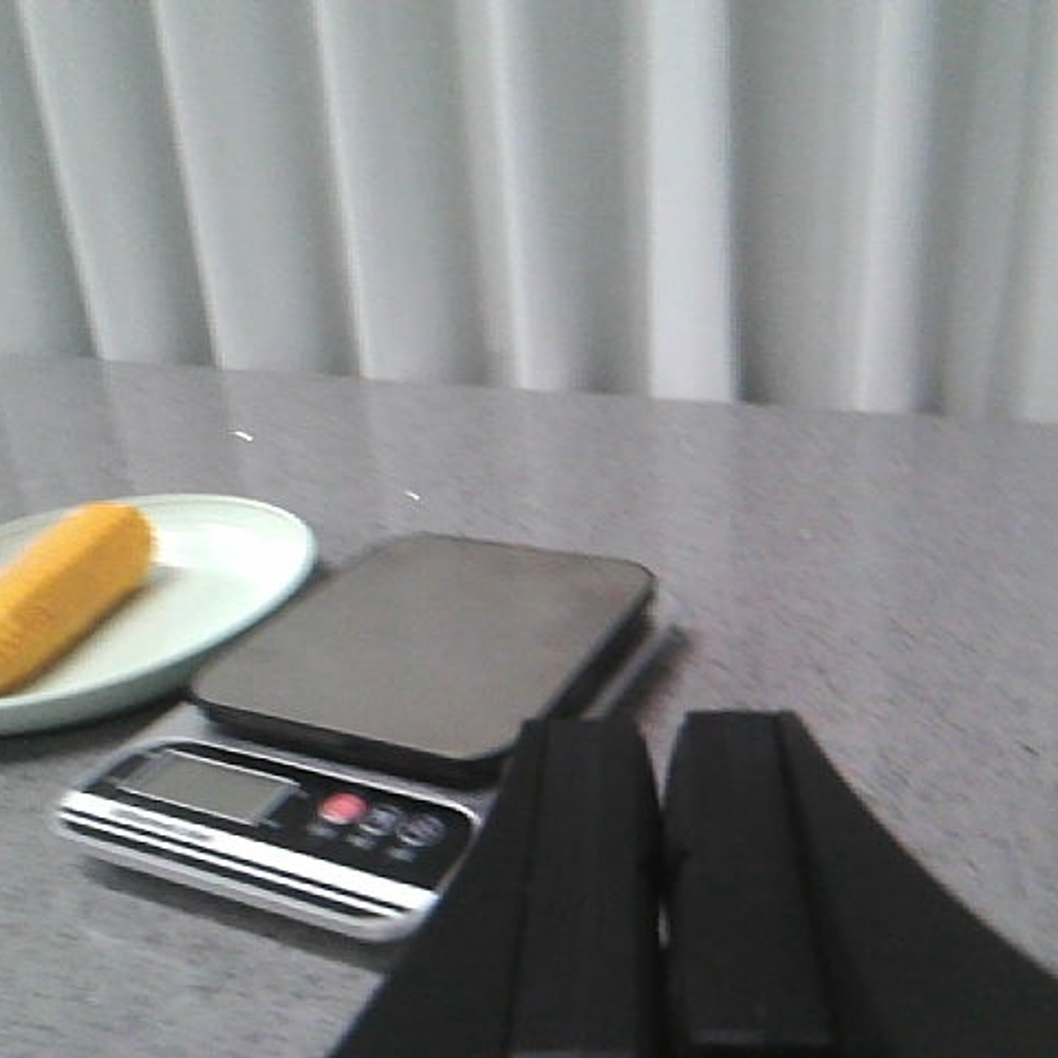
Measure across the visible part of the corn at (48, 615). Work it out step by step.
Actual size ≈ 4.4 cm
Edge pixels: (6, 566), (74, 645)
Size in the image = sqrt((74 - 6)^2 + (645 - 566)^2) = 104 px
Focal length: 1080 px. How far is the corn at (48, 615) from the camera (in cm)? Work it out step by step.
Depth = focal length * actual size / size in the image = 1080 * 4.4 / 104 = 45.7 cm
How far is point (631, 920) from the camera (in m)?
0.077
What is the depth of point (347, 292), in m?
0.885
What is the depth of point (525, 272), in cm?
78.6
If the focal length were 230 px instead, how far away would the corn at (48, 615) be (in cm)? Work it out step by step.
Depth = focal length * actual size / size in the image = 230 * 4.4 / 104 = 9.7 cm
